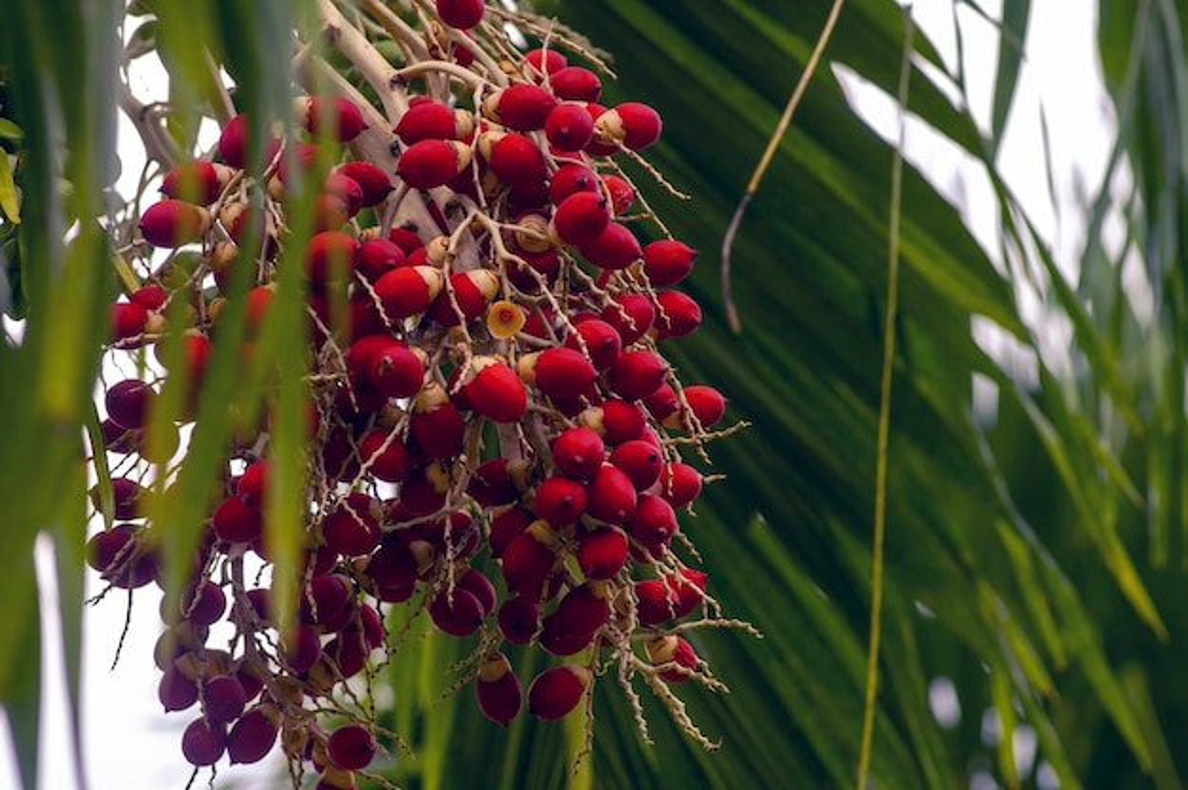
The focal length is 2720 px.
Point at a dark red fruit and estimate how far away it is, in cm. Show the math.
Pixel: (558, 373)
Endpoints: (517, 365), (596, 378)
Size in the image = √((596 - 517)² + (378 - 365)²) = 80 px
Real size ≈ 3.0 cm
Depth = focal length × real size / size in the image = 2720 × 3.0 / 80 = 102.0 cm
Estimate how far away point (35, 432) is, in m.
0.800
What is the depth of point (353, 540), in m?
1.042
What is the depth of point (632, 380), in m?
1.050
